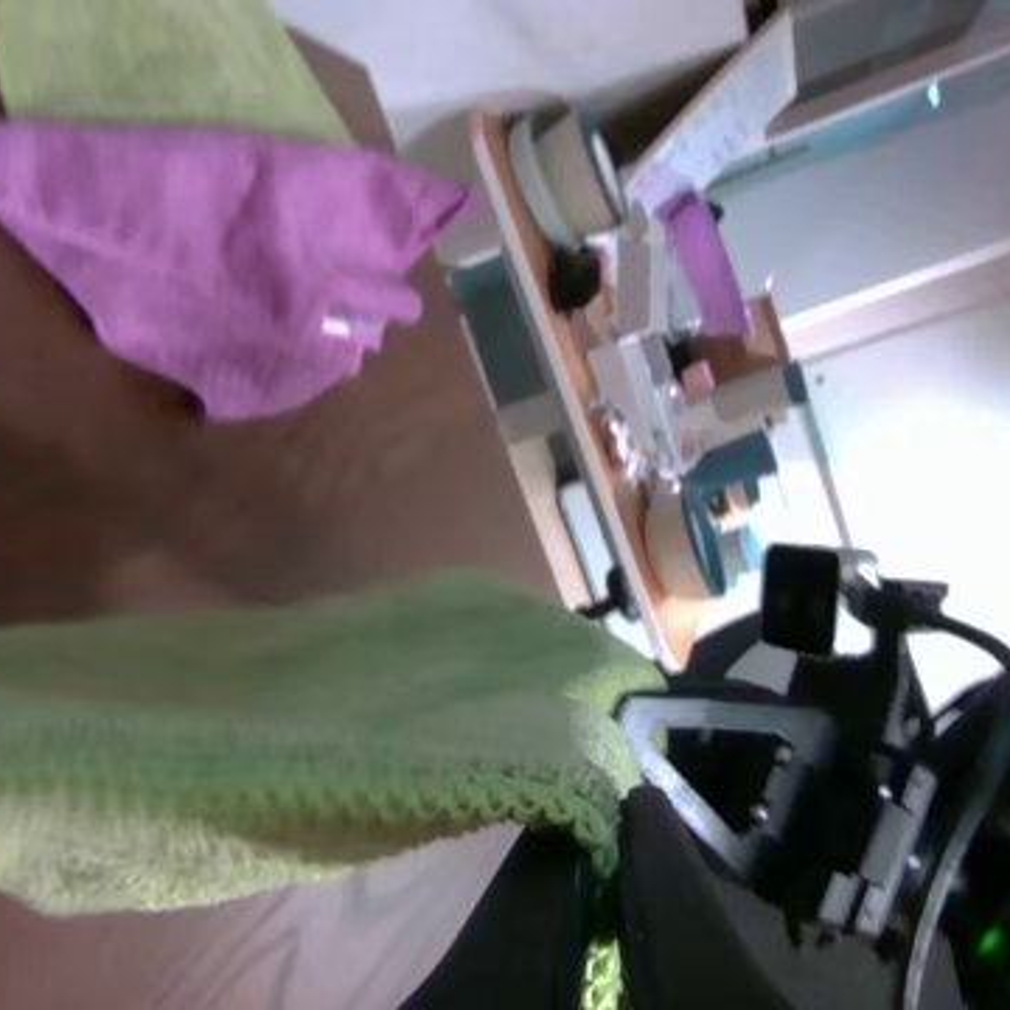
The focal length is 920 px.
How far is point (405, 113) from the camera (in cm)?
104.0
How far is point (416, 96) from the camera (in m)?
1.01
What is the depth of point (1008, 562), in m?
2.91
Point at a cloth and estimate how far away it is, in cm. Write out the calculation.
Location: (231, 239)
Endpoints: (179, 383), (197, 128)
Size in the image = sqrt((197 - 179)^2 + (383 - 128)^2) = 256 px
Real size ≈ 12.4 cm
Distance from the camera = focal length * real size / size in the image = 920 * 12.4 / 256 = 44.6 cm
